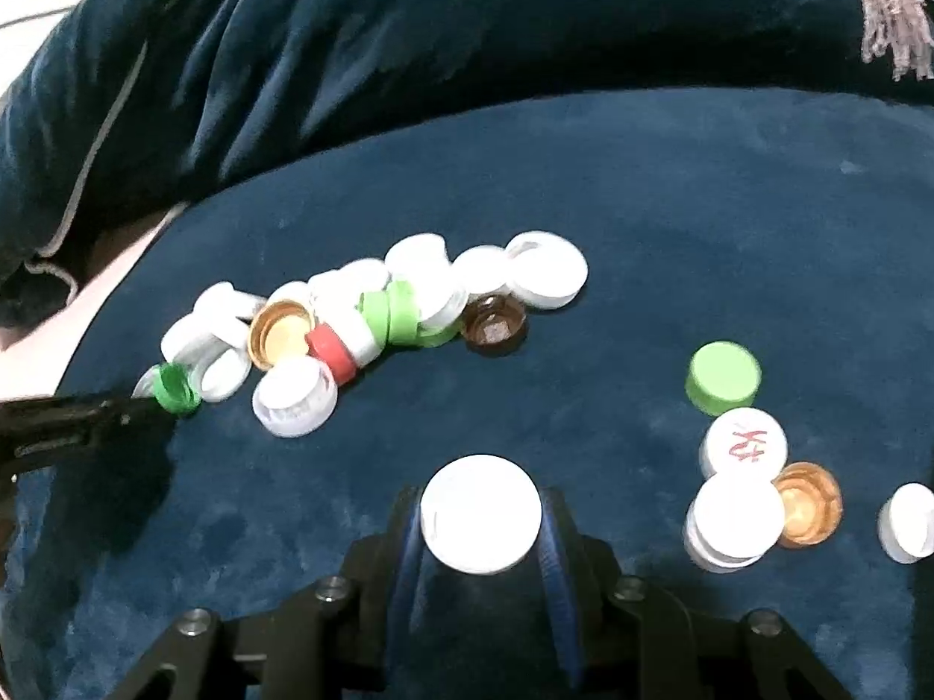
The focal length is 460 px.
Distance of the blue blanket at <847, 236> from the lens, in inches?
roughly 8 in
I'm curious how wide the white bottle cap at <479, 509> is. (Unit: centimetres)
roughly 3 cm
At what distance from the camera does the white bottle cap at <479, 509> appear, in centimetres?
roughly 11 cm
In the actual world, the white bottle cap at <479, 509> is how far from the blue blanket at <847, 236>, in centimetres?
roughly 28 cm
